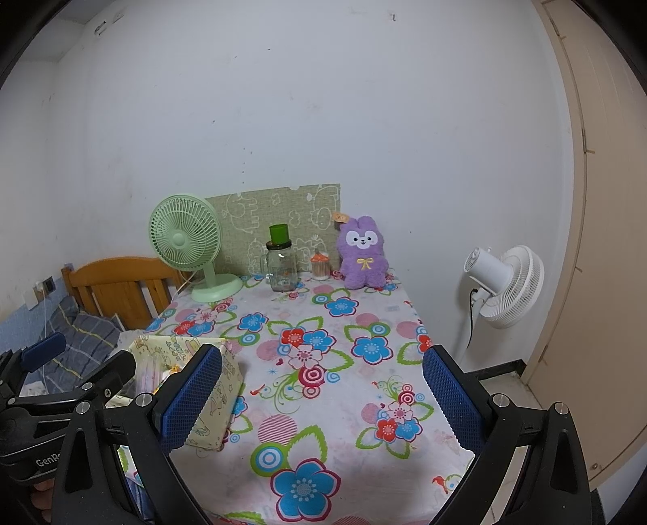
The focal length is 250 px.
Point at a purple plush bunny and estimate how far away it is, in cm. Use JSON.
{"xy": [363, 255], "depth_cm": 68.3}
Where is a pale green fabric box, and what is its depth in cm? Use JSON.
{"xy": [221, 398], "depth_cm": 30.4}
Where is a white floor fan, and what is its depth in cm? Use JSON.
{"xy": [506, 282], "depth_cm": 62.0}
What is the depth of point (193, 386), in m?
0.081
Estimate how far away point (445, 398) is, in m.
0.085
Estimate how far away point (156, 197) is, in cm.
73.2
